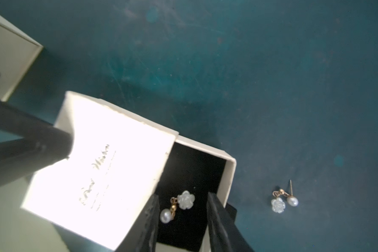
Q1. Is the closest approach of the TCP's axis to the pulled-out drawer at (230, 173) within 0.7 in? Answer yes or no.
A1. No

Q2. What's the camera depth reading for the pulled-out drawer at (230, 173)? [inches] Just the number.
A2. 4

